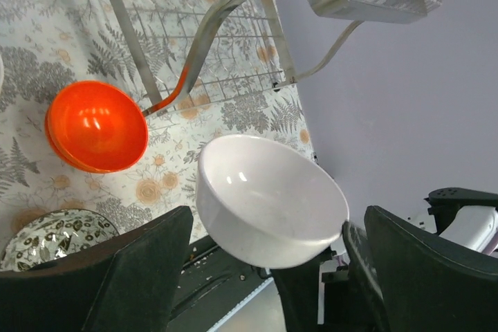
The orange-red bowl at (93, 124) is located 0.334 m from the end effector's fingertips.
